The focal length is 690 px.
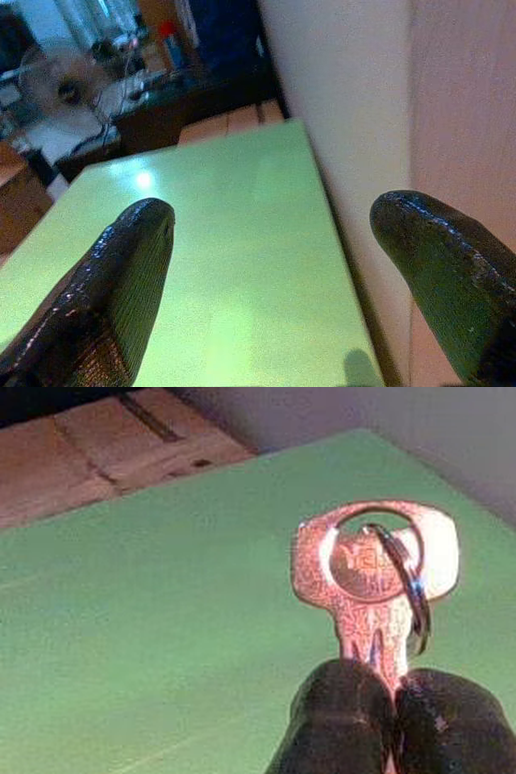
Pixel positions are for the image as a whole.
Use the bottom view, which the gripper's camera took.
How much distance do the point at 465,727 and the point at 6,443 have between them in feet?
2.758

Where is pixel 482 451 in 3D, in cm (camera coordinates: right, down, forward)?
(16.5, -9.4, 49.8)

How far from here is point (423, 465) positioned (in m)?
0.535

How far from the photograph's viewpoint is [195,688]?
377 millimetres

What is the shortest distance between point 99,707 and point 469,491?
32.4 cm

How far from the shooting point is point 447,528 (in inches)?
4.81

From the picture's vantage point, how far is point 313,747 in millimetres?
75

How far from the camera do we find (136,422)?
0.843 meters

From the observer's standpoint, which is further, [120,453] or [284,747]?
[120,453]

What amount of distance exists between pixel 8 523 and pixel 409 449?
0.406m

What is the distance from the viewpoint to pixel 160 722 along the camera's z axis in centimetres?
36.1

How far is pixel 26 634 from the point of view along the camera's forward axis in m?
0.421

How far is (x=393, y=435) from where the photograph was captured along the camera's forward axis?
59.1 cm

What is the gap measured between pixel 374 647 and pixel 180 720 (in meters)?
0.268

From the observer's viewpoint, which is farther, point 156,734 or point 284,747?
point 156,734

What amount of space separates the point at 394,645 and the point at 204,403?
2.729 feet

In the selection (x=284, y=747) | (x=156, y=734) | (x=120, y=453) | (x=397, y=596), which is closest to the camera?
(x=284, y=747)

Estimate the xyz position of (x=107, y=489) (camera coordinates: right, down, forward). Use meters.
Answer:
(-0.156, -0.094, 0.749)

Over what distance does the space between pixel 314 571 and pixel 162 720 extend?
0.855 feet

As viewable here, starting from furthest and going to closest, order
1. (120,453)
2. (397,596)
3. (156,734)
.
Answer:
(120,453) > (156,734) > (397,596)

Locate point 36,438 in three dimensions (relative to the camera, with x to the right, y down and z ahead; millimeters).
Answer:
(-254, -163, 838)

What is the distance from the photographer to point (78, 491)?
0.751m
